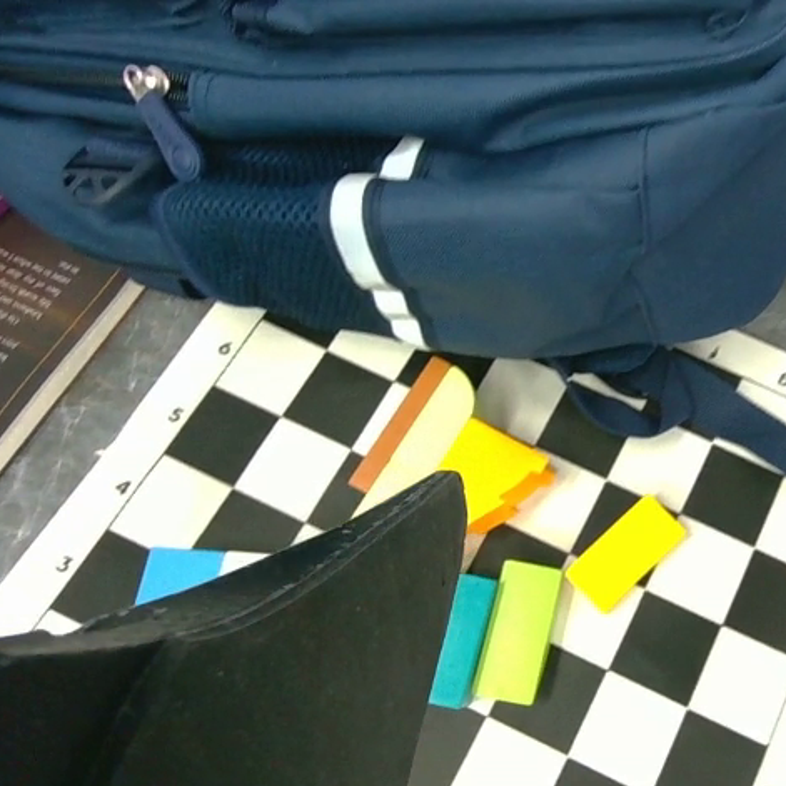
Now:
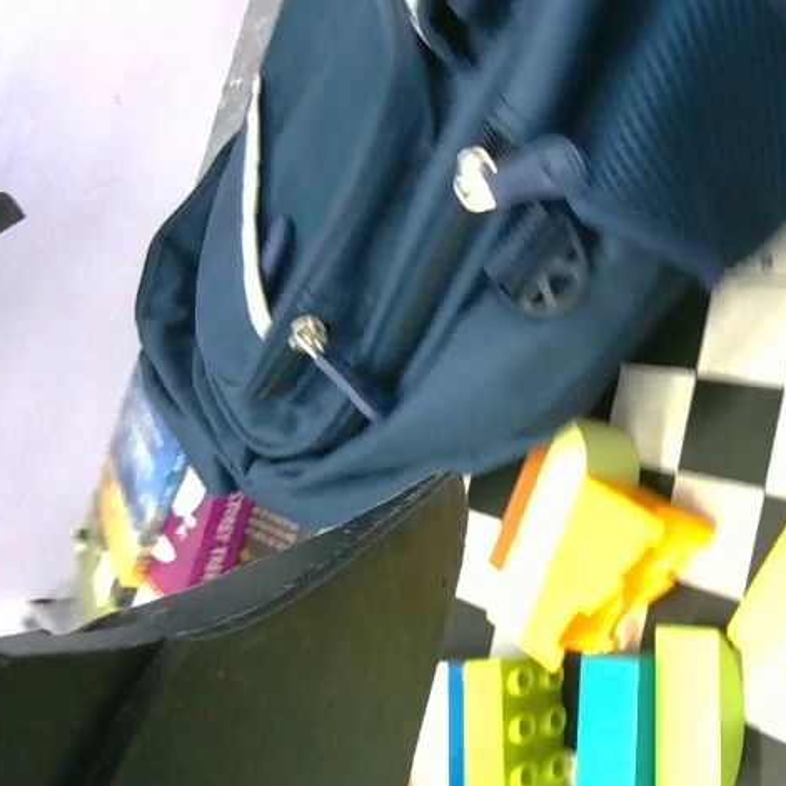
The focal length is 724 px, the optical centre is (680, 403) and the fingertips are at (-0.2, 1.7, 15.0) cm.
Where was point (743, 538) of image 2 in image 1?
[580, 507]
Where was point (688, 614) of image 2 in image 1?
[515, 550]
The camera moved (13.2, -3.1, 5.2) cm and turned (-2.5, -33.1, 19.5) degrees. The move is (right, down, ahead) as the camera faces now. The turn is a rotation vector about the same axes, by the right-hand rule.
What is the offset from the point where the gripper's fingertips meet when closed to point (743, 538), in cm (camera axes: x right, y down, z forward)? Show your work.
Match in image 1: (580, 507)
Lens distortion: small
Corrected for the turn = (580, 507) rotated by (2.5, 33.1, -19.5) degrees = (1053, 437)
Disparity in x = 1053 − 743 = 310 px
Pixels from centre = 1053 − 680 = 373 px
Depth = (focal length × move right − pixels from centre × move ahead) / disparity = (724 × 13.2 − 373 × 5.2) / 310 = (9556.8 − 1939.6) / 310 = 7617.2 / 310 = 24.6 cm
Right of the camera = (x − centre x) × depth / focal length = (743 − 680) × 24.6 / 724 = 2.1 cm
Down from the camera = (y − centre y) × depth / focal length = (538 − 403) × 24.6 / 724 = 4.6 cm
From the fingertips = (right, down, depth) − fingertips = (2.1, 4.6, 24.6) − (-0.2, 1.7, 15.0) = (2.3, 2.9, 9.6) cm
Between the fingers? no
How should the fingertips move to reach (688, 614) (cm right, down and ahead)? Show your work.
Match in image 1: (515, 550)
Lens distortion: small
Corrected for the turn = (515, 550) rotated by (2.5, 33.1, -19.5) degrees = (997, 499)
Disparity in x = 997 − 688 = 309 px
Pixels from centre = 997 − 680 = 317 px
Depth = (focal length × move right − pixels from centre × move ahead) / disparity = (724 × 13.2 − 317 × 5.2) / 309 = (9556.8 − 1648.4) / 309 = 7908.4 / 309 = 25.6 cm
Right of the camera = (x − centre x) × depth / focal length = (688 − 680) × 25.6 / 724 = 0.3 cm
Down from the camera = (y − centre y) × depth / focal length = (614 − 403) × 25.6 / 724 = 7.5 cm
From the fingertips = (right, down, depth) − fingertips = (0.3, 7.5, 25.6) − (-0.2, 1.7, 15.0) = (0.5, 5.8, 10.6) cm
Between the fingers? no
